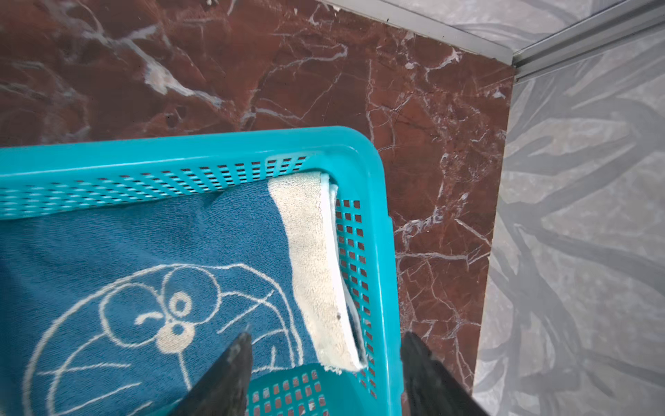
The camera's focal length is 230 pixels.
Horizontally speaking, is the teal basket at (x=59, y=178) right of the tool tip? No
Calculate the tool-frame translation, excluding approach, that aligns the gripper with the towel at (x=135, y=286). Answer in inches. left: 6.1 / down: 2.1
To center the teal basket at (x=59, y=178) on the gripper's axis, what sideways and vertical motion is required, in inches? left: 5.0 / up: 1.9
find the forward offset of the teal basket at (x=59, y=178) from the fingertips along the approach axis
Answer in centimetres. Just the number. 4.7
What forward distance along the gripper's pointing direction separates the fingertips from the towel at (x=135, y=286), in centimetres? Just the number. 8.5
